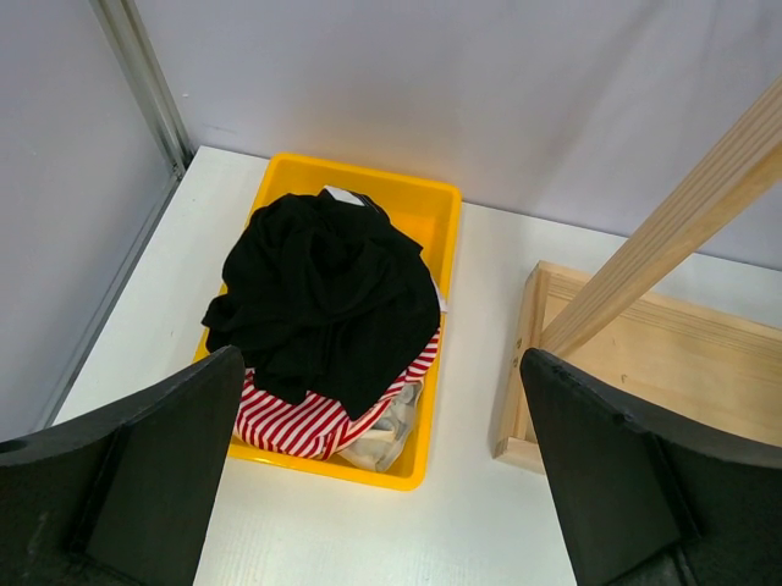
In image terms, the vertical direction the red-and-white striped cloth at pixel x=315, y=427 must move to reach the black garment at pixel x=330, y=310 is up.
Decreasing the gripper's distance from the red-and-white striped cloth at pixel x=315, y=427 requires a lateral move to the left.
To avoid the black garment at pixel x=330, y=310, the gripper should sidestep right.
